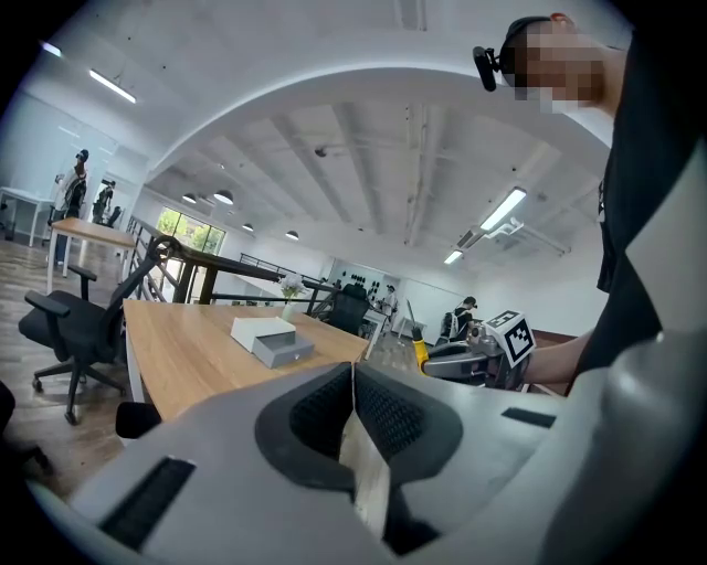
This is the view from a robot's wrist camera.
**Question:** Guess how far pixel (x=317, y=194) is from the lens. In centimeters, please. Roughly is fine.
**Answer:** ~474 cm

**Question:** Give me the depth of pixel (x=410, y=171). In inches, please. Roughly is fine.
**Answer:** ~109 in

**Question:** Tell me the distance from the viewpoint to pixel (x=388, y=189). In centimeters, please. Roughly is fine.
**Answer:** ~361 cm

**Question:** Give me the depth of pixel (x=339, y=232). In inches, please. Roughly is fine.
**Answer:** ~246 in

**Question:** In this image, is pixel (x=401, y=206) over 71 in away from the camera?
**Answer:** yes

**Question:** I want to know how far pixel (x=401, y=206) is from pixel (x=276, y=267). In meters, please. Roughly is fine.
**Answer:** ~4.85 m

